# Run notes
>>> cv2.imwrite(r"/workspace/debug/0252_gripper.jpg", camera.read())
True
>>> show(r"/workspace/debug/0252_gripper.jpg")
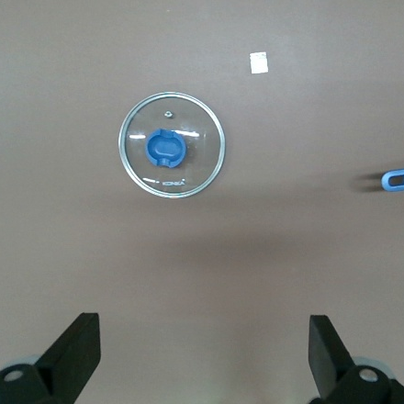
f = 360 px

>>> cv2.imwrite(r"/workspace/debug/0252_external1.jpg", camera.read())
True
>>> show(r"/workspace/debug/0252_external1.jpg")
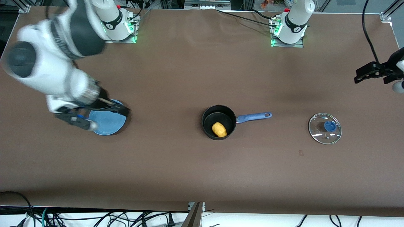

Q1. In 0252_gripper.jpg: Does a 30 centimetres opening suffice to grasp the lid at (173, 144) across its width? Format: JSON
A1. {"value": true}

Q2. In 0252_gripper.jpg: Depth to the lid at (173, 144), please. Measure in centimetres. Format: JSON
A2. {"value_cm": 54.6}

